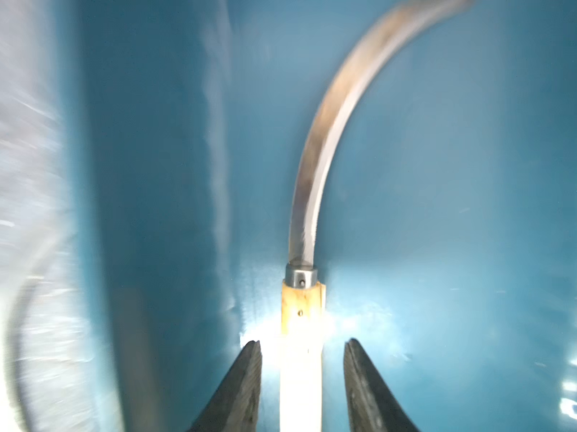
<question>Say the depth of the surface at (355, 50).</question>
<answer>About 4.8in from the camera.</answer>
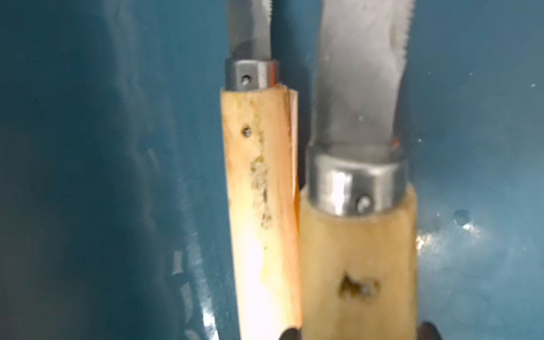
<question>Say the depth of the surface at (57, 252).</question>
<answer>About 5.2in from the camera.</answer>
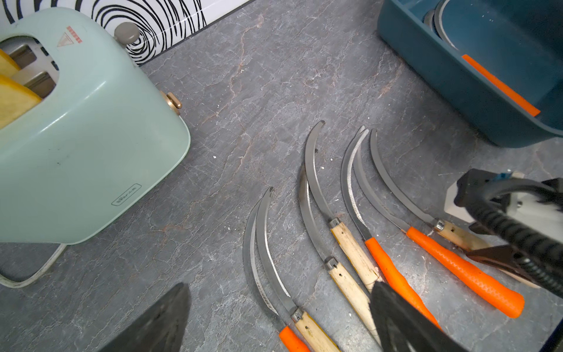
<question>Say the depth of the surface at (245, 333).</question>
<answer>About 10.0in from the camera.</answer>
